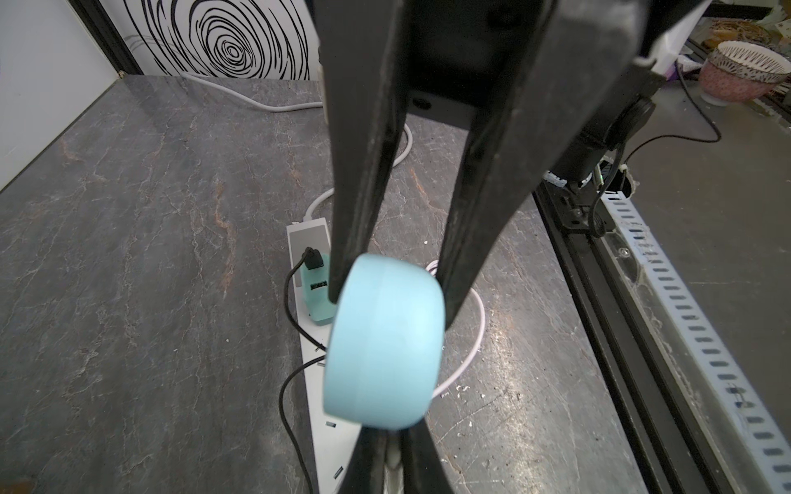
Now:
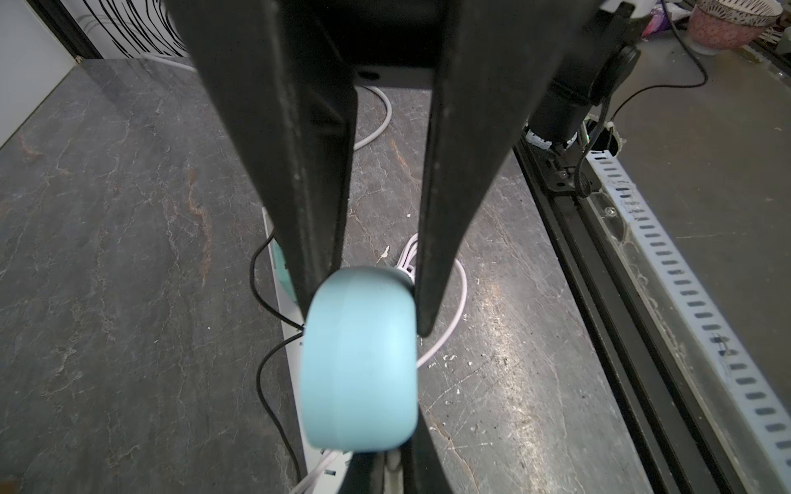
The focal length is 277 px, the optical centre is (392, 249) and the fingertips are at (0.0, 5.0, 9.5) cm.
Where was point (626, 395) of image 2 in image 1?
[640, 440]
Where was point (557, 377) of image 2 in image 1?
[570, 416]
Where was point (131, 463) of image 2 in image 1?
[143, 473]
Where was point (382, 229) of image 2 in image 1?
[400, 254]
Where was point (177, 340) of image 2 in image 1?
[196, 350]
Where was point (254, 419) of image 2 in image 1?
[267, 437]
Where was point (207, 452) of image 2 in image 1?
[219, 467]
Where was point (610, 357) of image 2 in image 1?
[624, 399]
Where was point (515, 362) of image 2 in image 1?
[528, 397]
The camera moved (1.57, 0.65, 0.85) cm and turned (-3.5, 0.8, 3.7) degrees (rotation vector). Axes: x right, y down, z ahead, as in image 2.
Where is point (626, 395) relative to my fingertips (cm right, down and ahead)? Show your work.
Same point in image 1: (640, 440)
Lens distortion: small
With the camera's turn undone = (640, 440) rotated by (3.5, -0.8, -3.7) degrees = (635, 399)
Shift in x = 635 - 626 = 9 px, too small to triangulate
Depth: about 23.8 cm
Right of the camera: about 20.1 cm
Down from the camera: about 11.7 cm
From the fingertips = (right, down, depth) - fingertips = (20.1, 11.7, 23.8) - (0.0, 5.0, 9.5) = (20.1, 6.7, 14.3) cm
Between the fingers? no
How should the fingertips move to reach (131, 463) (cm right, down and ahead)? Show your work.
Same point in image 1: (143, 473)
Lens distortion: small
With the camera's turn undone = (143, 473) rotated by (3.5, -0.8, -3.7) degrees = (162, 464)
Shift in x = 162 - 131 = 31 px
Pixels from centre = 162 - 392 = -230 px
Depth = (focal length * move right - pixels from centre * move ahead) / shift = (277 * 1.57 - (-230) * 0.85) / 31 = (434.89 - (-195.5)) / 31 = 630.39 / 31 = 20.3 cm
Right of the camera: about -19.2 cm
Down from the camera: about 14.7 cm
From the fingertips = (right, down, depth) - fingertips = (-19.2, 14.7, 20.3) - (0.0, 5.0, 9.5) = (-19.2, 9.7, 10.8) cm
Between the fingers? no
